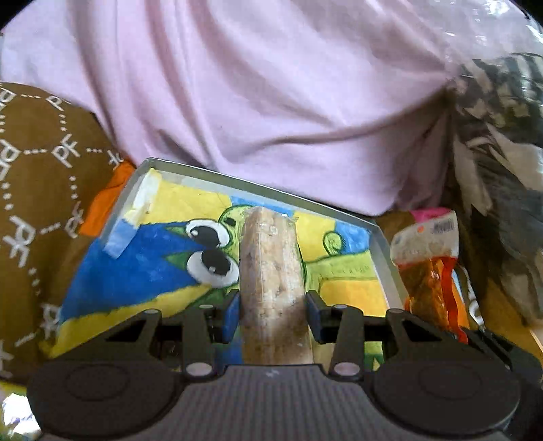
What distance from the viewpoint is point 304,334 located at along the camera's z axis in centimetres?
13.2

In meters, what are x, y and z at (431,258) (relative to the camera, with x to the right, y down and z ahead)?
(0.125, 0.018, 0.170)

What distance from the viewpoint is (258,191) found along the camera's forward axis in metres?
0.324

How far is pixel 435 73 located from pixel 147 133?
1.598 feet

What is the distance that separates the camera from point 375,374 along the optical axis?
5.6 cm

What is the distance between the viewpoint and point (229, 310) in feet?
0.371

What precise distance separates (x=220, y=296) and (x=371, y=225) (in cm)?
26.4

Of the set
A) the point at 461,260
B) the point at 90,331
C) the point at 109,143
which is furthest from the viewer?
the point at 461,260

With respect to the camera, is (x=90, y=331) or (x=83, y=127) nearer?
(x=90, y=331)

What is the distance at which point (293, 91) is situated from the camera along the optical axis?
0.287 m

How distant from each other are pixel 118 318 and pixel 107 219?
0.087 m

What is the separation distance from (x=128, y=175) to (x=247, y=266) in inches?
8.80

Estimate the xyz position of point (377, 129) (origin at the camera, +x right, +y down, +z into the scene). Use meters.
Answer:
(0.175, -0.178, 0.369)

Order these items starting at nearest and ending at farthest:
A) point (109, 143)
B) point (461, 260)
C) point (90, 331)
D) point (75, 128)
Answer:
point (90, 331)
point (75, 128)
point (109, 143)
point (461, 260)

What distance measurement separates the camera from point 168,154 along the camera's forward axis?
0.942 ft

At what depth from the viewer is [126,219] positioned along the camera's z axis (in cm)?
22.0

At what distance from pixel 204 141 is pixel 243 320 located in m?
0.235

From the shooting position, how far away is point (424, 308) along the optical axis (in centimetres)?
17.1

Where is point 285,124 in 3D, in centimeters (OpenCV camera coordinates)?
(1.6, -14.7, 31.1)

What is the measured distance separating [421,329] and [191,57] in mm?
332

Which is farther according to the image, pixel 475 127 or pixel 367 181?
pixel 367 181

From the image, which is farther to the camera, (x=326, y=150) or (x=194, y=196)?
(x=326, y=150)

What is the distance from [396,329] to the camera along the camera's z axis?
7.9 centimetres
